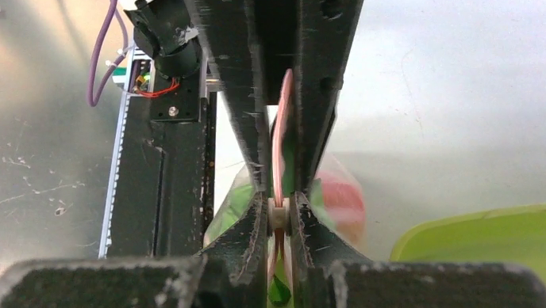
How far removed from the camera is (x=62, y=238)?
437 mm

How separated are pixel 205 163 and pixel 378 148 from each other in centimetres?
25.2

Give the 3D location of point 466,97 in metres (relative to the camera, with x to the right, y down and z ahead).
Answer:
(0.310, -0.090, 0.537)

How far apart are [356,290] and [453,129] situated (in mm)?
553

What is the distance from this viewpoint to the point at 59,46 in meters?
0.56

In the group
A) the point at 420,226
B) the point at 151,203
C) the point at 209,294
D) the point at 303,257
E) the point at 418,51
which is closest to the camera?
the point at 209,294

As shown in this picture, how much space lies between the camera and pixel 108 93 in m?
0.53

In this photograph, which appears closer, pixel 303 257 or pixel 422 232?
pixel 303 257

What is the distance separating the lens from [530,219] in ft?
1.30

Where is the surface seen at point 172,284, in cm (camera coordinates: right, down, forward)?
(-1.0, 1.3, 3.3)

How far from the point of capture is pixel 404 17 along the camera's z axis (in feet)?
1.98

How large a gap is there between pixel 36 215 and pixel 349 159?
1.401ft

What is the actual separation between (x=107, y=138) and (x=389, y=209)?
16.17 inches

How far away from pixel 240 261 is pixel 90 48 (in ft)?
1.97

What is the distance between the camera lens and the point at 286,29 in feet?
0.48

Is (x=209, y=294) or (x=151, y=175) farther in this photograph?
(x=151, y=175)

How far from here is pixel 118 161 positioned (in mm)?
482

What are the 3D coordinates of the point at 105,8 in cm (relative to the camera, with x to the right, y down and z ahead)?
(-29.2, -25.4, 60.0)

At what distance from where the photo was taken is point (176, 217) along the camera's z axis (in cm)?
45.1

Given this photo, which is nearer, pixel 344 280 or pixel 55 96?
pixel 344 280

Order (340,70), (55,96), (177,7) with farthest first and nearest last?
(55,96)
(177,7)
(340,70)

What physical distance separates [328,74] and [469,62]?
1.778 ft

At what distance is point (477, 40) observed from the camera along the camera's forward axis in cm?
58.5
